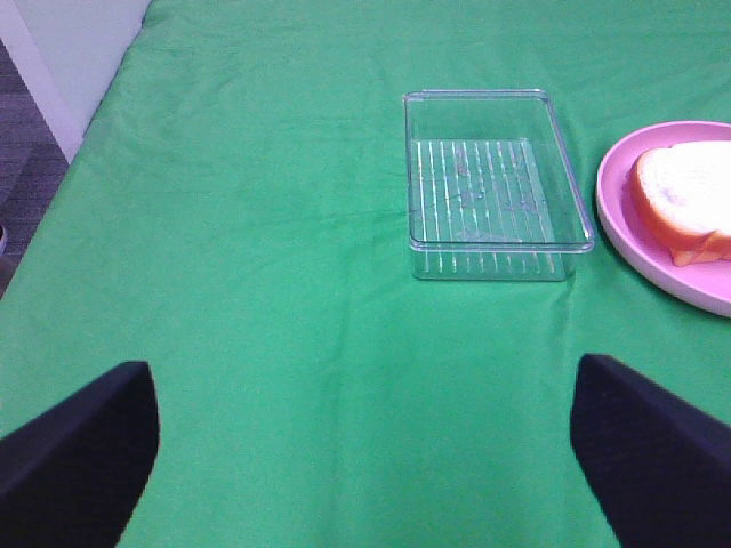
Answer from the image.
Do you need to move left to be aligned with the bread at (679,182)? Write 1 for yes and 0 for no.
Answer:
0
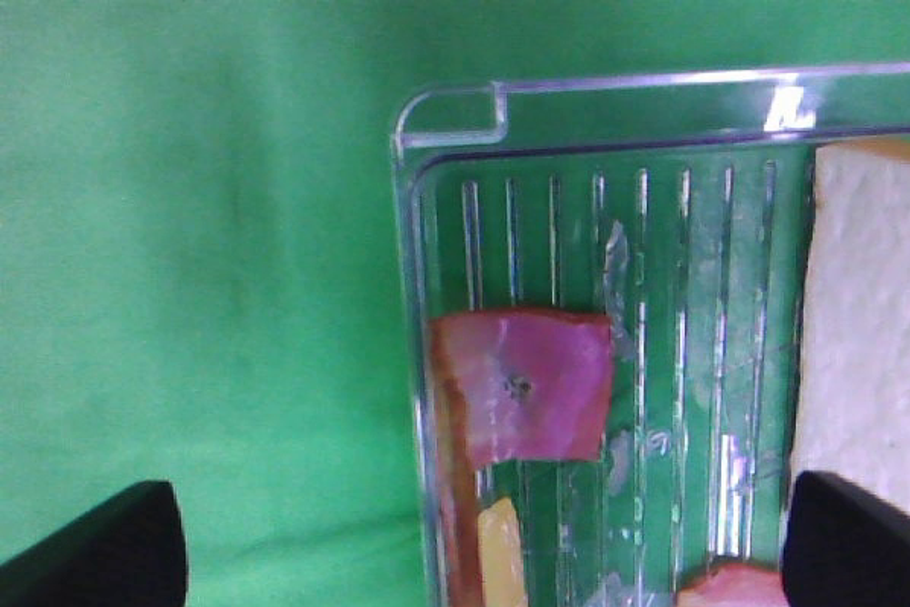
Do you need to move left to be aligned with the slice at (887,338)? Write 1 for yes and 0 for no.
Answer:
0
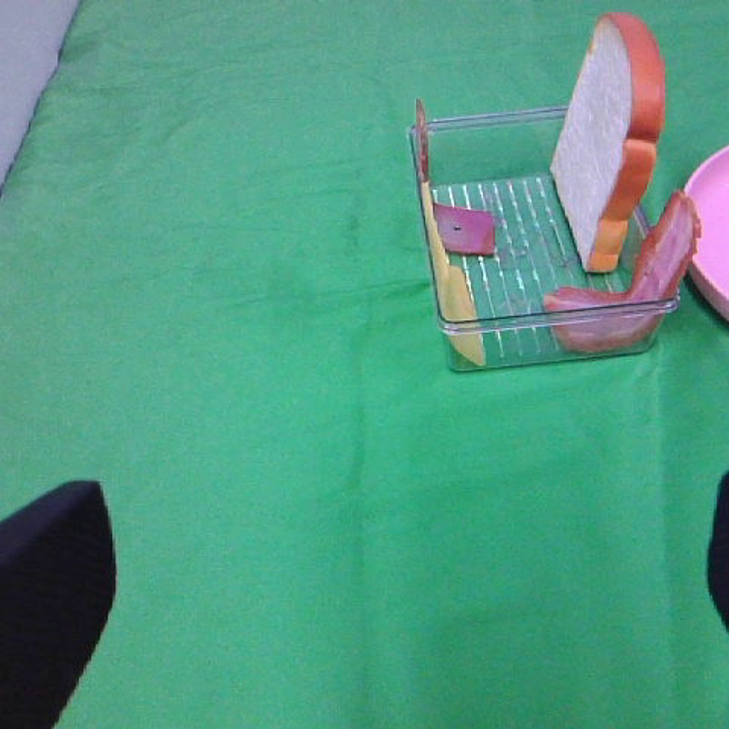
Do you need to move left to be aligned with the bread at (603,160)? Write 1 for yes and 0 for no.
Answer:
0
